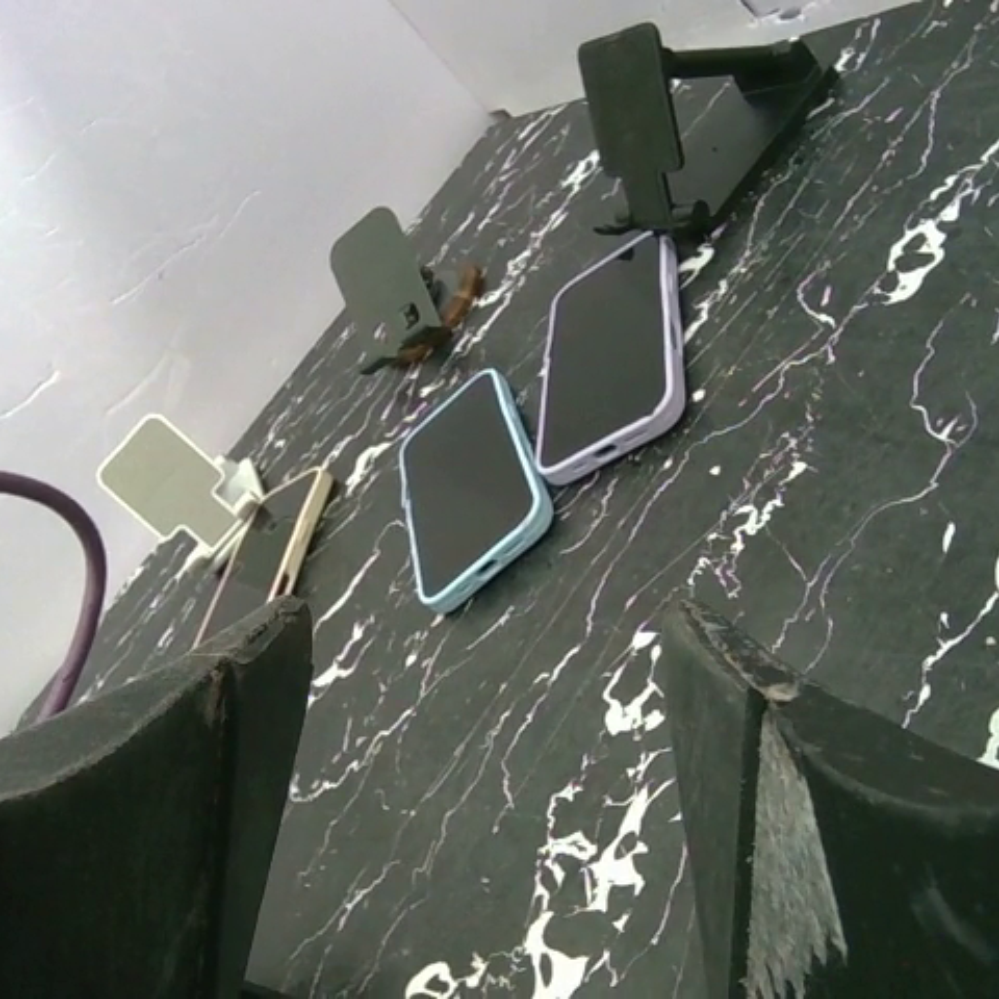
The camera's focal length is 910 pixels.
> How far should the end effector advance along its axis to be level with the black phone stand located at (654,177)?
33.6 centimeters.
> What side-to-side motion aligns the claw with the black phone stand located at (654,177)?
Right by 7.5 centimeters.
